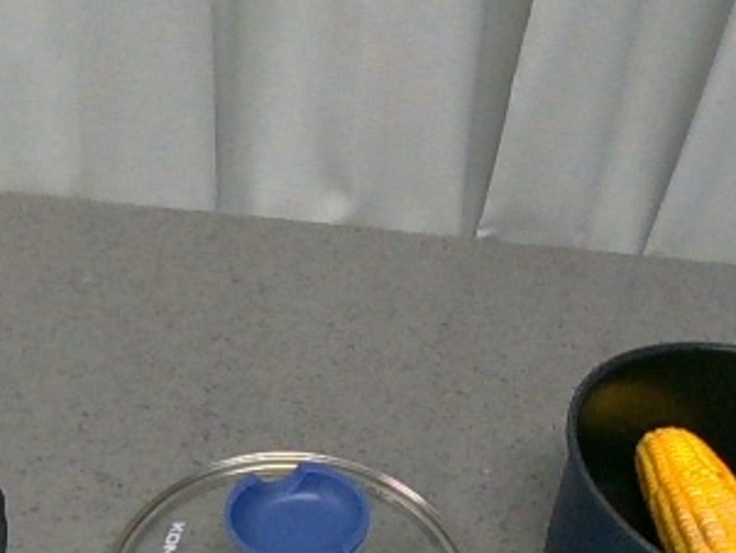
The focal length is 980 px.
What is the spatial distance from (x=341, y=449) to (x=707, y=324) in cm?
29.4

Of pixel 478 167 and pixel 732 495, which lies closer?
pixel 732 495

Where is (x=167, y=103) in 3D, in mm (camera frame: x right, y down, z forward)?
(-144, -123, 699)

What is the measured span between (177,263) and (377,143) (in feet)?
0.546

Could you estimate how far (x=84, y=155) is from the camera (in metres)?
0.728

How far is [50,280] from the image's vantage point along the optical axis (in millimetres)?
644

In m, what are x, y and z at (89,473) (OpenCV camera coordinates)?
(-0.144, 0.102, 0.494)

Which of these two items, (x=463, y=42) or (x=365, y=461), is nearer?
(x=365, y=461)

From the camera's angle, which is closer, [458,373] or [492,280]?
[458,373]

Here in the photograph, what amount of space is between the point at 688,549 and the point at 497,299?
27.7 centimetres

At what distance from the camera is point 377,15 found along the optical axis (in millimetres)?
657

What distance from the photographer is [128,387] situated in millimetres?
556

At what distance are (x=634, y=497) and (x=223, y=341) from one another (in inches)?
10.20

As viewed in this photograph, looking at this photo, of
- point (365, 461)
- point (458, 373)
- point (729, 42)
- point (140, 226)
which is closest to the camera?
point (365, 461)

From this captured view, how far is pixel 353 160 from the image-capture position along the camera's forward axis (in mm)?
720

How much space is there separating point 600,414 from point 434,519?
0.096 metres

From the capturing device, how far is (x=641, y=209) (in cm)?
73.8

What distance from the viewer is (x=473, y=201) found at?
738 mm

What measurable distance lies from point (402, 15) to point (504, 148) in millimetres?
118

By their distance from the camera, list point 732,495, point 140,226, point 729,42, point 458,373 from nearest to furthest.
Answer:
point 732,495, point 458,373, point 729,42, point 140,226

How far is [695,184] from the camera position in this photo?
0.712 metres

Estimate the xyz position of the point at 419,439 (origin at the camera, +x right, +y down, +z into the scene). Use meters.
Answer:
(0.028, 0.091, 0.543)

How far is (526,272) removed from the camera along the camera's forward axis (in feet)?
2.333
